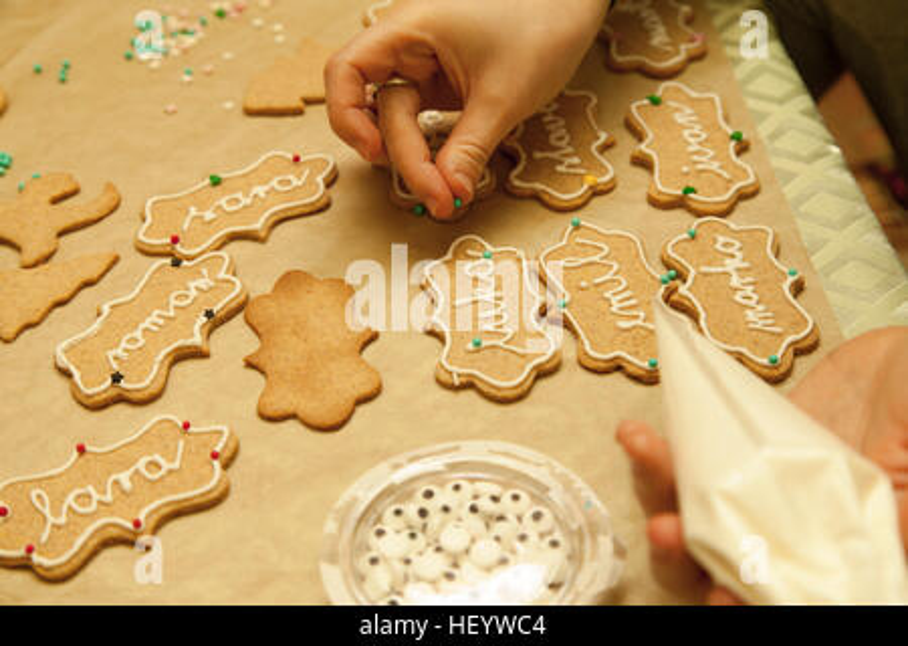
Question: Which sits in front relative to the camera, the gingerbread cookie near [237, 204] or the clear plastic lid?
Answer: clear plastic lid

Question: What is the direct line distance between the white icing outline near [241, 227] and the clear plastic lid near [471, 531]? Use inches. Round it. Digits only.
Answer: 7

Question: How far into the scene is the white icing outline near [241, 227], counting from the camera? Use inches. Round it. Digits only.
Answer: 21

